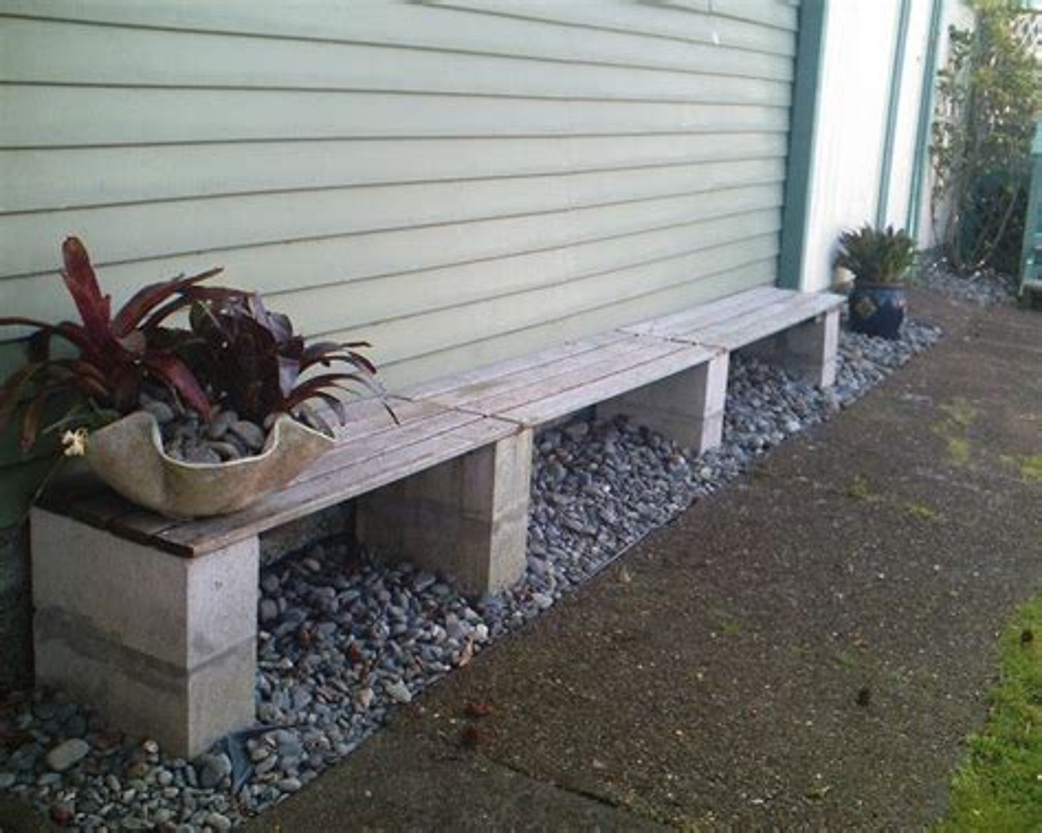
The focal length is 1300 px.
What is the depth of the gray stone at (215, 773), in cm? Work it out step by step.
Endpoints: (195, 769), (230, 769)
True span ≈ 7.4 cm
Span in pixels = 230 − 195 = 35 px
Depth = focal length × true span / span in pixels = 1300 × 7.4 / 35 = 274.9 cm
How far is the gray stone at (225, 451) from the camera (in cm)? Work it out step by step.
Endpoints: (208, 444), (242, 457)
True span ≈ 7.4 cm
Span in pixels = √((242 − 208)² + (457 − 444)²) = 36 px
Depth = focal length × true span / span in pixels = 1300 × 7.4 / 36 = 267.2 cm
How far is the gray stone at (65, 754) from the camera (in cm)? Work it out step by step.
Endpoints: (48, 767), (87, 741)
True span ≈ 9.7 cm
Span in pixels = √((87 − 48)² + (767 − 741)²) = 47 px
Depth = focal length × true span / span in pixels = 1300 × 9.7 / 47 = 268.3 cm
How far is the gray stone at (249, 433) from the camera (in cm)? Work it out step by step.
Endpoints: (232, 423), (262, 448)
True span ≈ 8.3 cm
Span in pixels = √((262 − 232)² + (448 − 423)²) = 39 px
Depth = focal length × true span / span in pixels = 1300 × 8.3 / 39 = 276.7 cm
